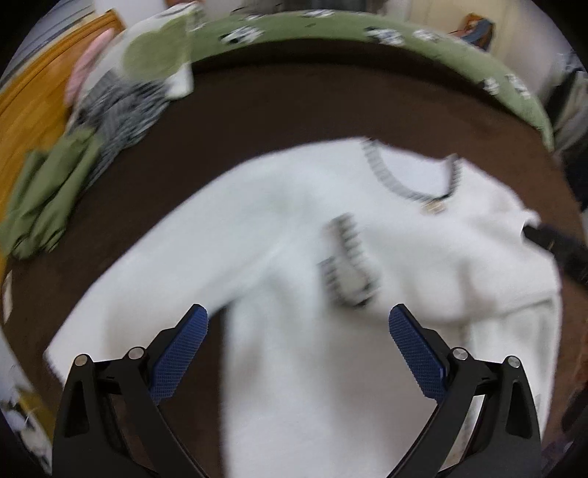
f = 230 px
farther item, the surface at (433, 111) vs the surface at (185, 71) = surface at (185, 71)
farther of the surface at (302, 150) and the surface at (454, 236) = surface at (302, 150)
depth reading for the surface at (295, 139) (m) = 0.308
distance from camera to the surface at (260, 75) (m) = 0.417
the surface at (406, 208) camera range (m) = 0.240
